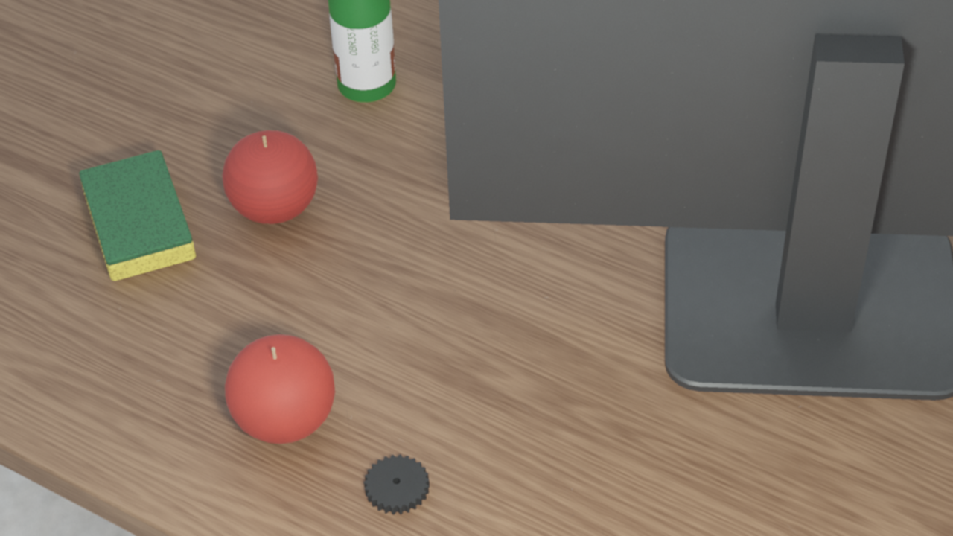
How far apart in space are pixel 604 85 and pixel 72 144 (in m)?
0.514

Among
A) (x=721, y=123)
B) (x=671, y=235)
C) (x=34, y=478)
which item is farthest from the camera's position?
(x=671, y=235)

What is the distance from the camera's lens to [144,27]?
1.668 metres

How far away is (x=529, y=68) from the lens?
1270 millimetres

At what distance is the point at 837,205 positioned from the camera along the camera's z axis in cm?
131.2

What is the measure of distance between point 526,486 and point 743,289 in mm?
238

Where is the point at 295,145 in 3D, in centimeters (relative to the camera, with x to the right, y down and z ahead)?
(-14.0, -9.5, 148.1)

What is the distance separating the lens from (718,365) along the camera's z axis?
1395 mm

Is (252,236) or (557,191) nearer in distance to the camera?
(557,191)

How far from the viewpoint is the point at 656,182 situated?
1.344 metres

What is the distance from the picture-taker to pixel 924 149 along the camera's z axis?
1.302m

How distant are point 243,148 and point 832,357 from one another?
18.66 inches

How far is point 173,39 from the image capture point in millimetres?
1656

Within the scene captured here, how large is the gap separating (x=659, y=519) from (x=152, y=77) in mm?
607

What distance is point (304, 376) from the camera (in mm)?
1328

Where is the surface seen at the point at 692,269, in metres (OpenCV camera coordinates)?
(0.164, 0.001, 1.457)
